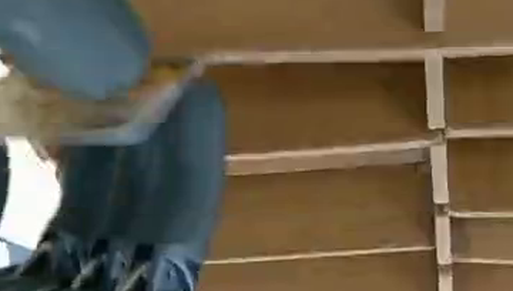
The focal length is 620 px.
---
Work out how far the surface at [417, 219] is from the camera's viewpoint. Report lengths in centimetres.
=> 18.1
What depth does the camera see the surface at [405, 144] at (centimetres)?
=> 15.0
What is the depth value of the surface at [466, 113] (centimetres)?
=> 14.9
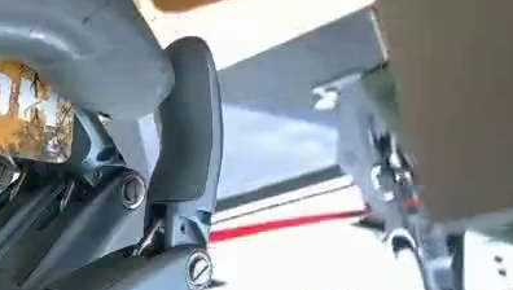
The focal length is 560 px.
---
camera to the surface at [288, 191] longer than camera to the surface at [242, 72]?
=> Yes
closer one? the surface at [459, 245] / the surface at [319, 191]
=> surface at [459, 245]
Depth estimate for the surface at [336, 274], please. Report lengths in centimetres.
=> 740.3
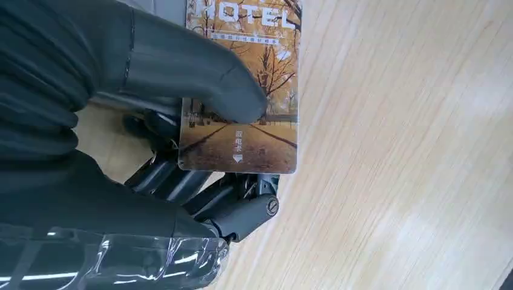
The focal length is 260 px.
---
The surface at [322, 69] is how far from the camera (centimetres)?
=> 15.6
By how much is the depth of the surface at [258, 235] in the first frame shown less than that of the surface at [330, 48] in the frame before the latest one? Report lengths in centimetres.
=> 284.4
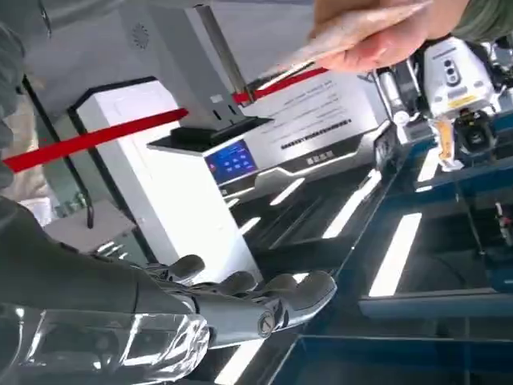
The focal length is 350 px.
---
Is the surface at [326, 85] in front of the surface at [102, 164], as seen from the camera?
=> No
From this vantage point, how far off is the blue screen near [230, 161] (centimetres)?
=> 796.1
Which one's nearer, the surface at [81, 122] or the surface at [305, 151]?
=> surface at [81, 122]
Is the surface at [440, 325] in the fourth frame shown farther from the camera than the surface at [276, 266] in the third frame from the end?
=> No
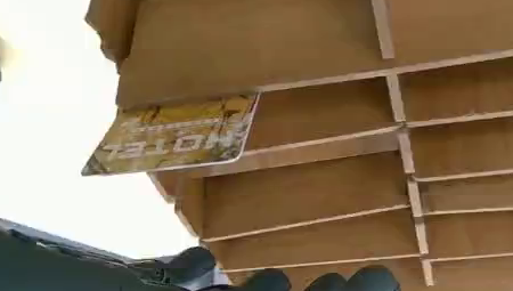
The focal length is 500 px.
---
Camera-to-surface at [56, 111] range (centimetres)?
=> 34.6
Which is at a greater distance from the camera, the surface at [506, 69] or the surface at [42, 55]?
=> surface at [42, 55]
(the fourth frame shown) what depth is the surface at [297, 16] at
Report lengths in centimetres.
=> 422.1
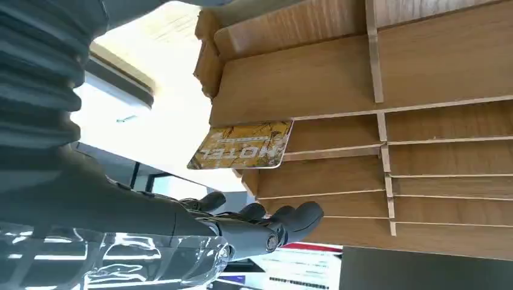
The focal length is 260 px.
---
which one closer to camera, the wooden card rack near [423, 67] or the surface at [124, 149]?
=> wooden card rack near [423, 67]
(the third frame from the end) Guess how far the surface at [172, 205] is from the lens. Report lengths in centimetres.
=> 347.1
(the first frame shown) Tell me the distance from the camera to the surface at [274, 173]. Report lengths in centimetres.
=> 20.1
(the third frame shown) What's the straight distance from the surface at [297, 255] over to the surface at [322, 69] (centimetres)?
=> 13.0
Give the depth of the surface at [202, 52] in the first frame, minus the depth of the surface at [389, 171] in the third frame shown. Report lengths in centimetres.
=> -4.9
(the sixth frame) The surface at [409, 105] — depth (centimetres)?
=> 11.9
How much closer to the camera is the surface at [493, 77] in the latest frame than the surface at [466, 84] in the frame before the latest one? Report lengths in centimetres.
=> 6.0
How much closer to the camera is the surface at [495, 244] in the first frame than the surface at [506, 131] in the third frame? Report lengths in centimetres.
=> 3.4
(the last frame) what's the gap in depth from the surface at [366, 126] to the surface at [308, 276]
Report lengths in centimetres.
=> 671.0
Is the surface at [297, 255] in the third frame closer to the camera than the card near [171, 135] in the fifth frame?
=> No
